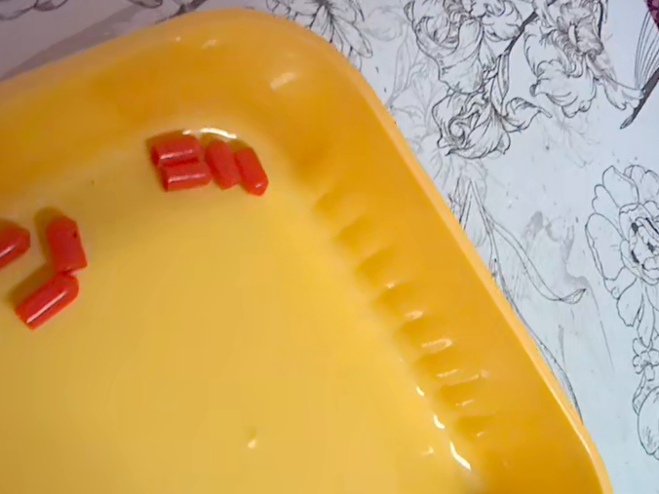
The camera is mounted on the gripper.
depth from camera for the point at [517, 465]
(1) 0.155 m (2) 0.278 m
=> (2) 0.278 m
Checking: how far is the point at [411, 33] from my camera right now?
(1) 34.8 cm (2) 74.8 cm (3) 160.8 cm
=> (1) 34.8 cm
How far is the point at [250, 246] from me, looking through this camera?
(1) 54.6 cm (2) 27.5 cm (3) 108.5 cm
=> (2) 27.5 cm
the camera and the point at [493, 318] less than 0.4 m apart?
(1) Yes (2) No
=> (1) Yes
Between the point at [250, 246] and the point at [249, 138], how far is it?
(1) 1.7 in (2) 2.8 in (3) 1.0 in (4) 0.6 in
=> (1) 1.7 in
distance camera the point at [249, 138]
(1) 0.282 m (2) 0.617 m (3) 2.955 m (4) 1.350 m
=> (1) 0.282 m
